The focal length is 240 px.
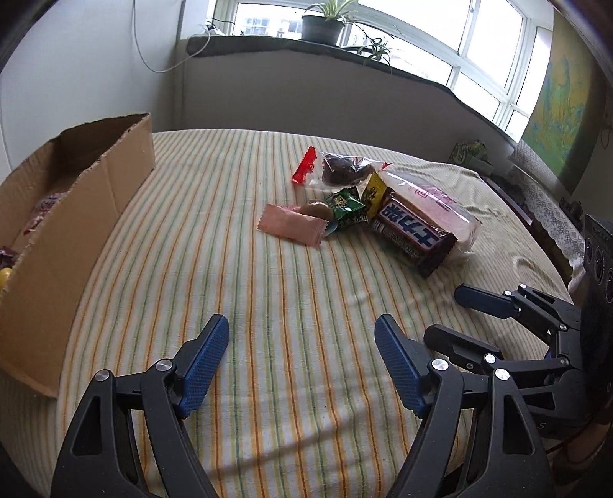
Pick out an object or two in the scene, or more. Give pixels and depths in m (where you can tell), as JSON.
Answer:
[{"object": "potted plant", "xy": [323, 23]}, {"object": "green candy", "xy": [345, 204], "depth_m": 0.190}, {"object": "cardboard box", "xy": [96, 192]}, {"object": "striped tablecloth", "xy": [267, 305], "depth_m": 0.130}, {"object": "pink wafer packet", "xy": [291, 224], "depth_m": 0.170}, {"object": "dark chocolate bar", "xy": [415, 234], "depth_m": 0.164}]

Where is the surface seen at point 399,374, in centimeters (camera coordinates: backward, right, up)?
(-8.1, 3.9, -4.8)

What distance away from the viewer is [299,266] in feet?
0.508

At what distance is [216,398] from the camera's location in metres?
0.089

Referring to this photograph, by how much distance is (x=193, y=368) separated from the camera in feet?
0.238

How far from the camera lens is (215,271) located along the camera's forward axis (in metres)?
0.138

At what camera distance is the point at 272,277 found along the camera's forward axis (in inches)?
5.67

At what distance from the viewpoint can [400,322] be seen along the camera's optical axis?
0.138m

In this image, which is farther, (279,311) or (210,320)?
(279,311)

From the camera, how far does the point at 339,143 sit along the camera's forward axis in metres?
0.337

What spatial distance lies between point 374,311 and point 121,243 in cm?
18.3

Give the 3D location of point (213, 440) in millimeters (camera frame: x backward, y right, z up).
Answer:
(-75, -39, -82)

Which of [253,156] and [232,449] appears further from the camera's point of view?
[253,156]

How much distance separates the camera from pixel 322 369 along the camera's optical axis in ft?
0.360

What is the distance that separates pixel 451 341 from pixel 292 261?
11.3 cm

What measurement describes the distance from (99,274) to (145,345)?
67mm

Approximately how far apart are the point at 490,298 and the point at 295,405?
15.8 centimetres

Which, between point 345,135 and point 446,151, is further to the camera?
point 446,151
